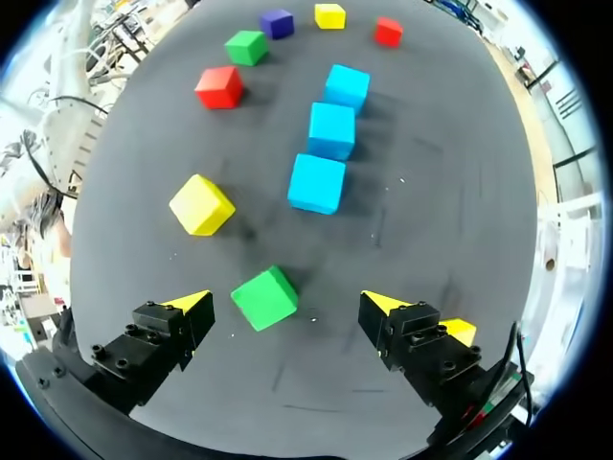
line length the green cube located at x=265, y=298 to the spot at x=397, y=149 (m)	0.151
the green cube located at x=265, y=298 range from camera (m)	0.113
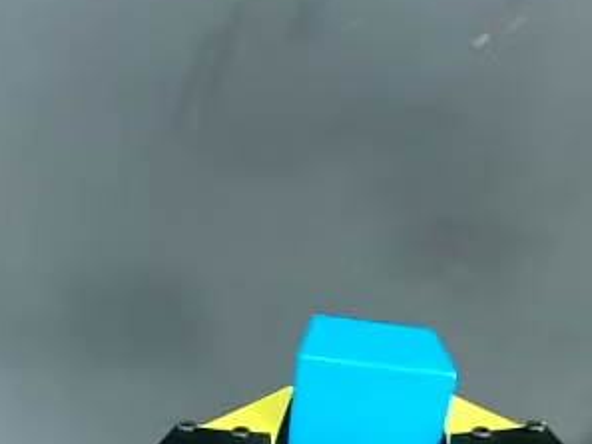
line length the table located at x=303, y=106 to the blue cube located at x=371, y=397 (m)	0.113
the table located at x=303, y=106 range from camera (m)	0.158
